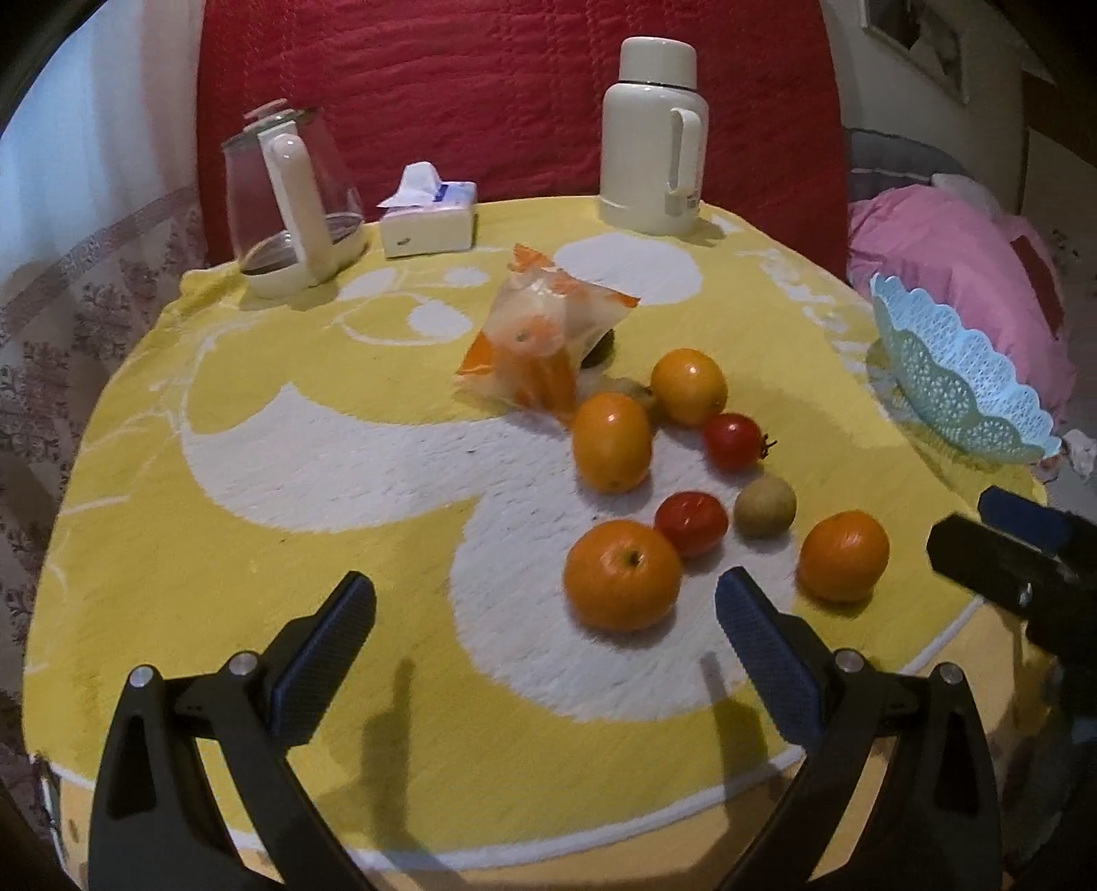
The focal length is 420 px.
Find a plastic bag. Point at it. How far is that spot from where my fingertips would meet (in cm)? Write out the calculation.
Where the fingertips would meet: at (543, 562), depth ≈ 13.1 cm
Plastic bag: at (546, 316), depth ≈ 19.4 cm
Ahead = object depth − fingertip depth = 19.4 − 13.1 = 6.3 cm
Right of the fingertips ≈ 0.1 cm
Down from the fingertips ≈ -9.9 cm
Total distance = √(ahead² + right² + down²) = √(6.3² + 0.1² + (-9.9)²) = 11.7 cm
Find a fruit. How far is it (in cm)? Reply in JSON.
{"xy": [622, 574], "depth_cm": 12.6}
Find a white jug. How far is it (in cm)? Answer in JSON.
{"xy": [653, 112], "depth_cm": 32.0}
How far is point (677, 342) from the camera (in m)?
0.27
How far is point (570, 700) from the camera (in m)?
0.12
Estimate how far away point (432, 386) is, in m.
0.24
